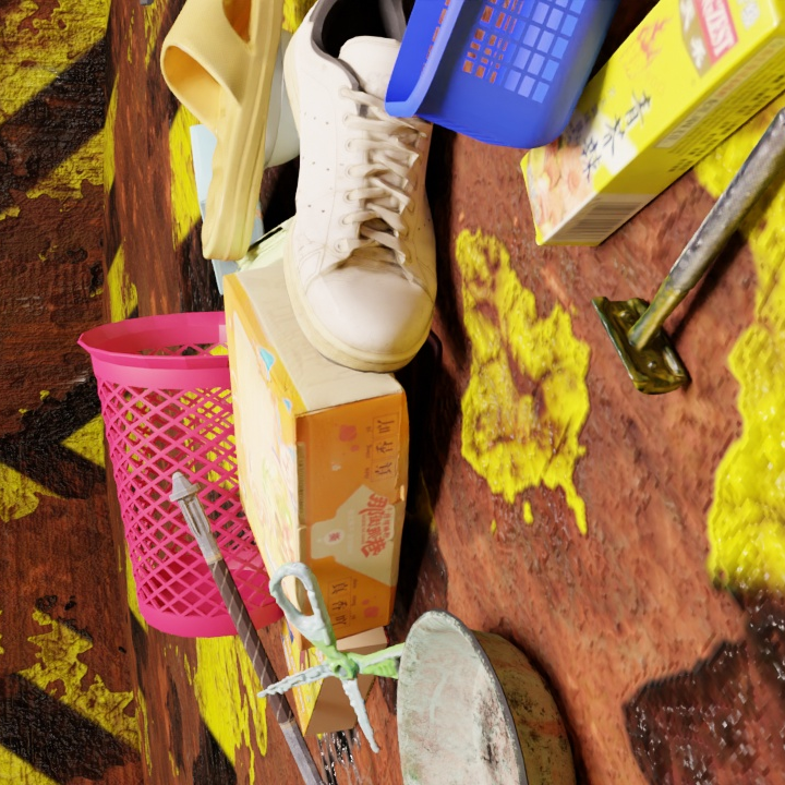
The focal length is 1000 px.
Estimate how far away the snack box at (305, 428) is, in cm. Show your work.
Endpoints: (230, 275), (383, 624)
True size ≈ 23.8 cm
Size in pixels = √((383 - 230)² + (624 - 275)²) = 381 px
Distance = focal length × true size / size in pixels = 1000 × 23.8 / 381 = 62.5 cm
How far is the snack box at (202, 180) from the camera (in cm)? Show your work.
Endpoints: (199, 124), (232, 272)
True size ≈ 13.5 cm
Size in pixels = √((232 - 199)² + (272 - 124)²) = 152 px
Distance = focal length × true size / size in pixels = 1000 × 13.5 / 152 = 88.8 cm
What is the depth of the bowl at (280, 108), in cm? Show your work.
Endpoints: (282, 30), (282, 164)
True size ≈ 10.3 cm
Size in pixels = 164 - 30 = 134 px
Distance = focal length × true size / size in pixels = 1000 × 10.3 / 134 = 76.9 cm
